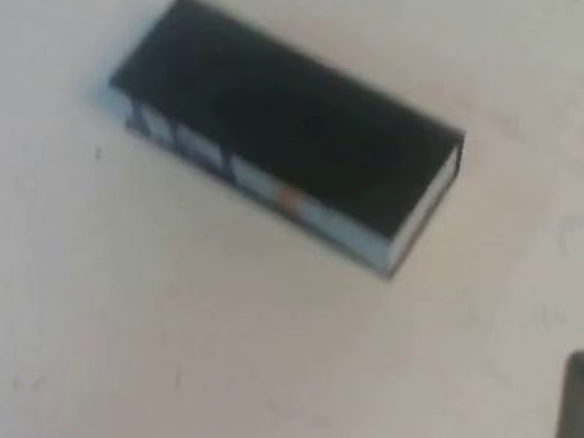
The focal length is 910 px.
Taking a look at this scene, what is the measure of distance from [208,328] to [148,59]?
14.6cm

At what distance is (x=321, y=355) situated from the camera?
0.429m

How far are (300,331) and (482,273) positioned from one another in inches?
3.66

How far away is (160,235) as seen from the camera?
1.546ft

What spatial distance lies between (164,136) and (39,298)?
0.346 feet

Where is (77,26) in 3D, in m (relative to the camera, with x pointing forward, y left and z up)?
(0.547, 0.127, 0.114)

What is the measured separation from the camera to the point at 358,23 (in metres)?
0.525

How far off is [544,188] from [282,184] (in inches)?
5.26

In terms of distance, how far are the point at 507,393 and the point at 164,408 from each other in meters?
0.158

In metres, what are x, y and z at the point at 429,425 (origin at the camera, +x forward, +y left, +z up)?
(0.410, -0.062, -0.093)

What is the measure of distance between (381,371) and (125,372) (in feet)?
0.401

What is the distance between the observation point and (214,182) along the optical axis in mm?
483

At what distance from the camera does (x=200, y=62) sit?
476 mm

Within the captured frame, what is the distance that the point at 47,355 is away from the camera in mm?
444

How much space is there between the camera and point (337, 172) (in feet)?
1.430

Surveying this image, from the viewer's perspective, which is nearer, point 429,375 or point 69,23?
point 429,375

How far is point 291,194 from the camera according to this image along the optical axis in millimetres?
442

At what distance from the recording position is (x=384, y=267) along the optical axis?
1.433ft

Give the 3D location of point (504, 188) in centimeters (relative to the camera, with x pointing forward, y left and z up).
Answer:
(46.5, -10.8, 1.5)
